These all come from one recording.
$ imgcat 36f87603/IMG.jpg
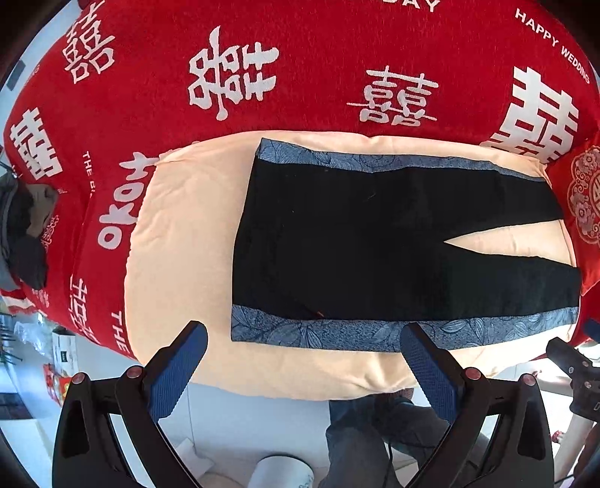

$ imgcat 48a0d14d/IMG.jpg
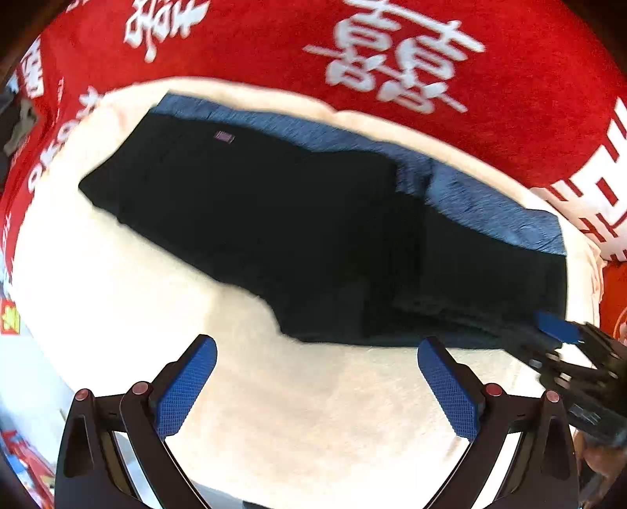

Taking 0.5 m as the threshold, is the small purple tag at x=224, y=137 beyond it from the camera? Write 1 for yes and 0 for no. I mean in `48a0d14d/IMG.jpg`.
0
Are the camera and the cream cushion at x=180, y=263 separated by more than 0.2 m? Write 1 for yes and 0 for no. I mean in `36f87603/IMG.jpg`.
1
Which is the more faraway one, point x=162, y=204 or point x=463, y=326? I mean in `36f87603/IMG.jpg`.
Point x=162, y=204 is more distant.
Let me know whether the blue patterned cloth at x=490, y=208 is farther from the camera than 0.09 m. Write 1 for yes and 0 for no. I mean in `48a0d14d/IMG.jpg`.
1
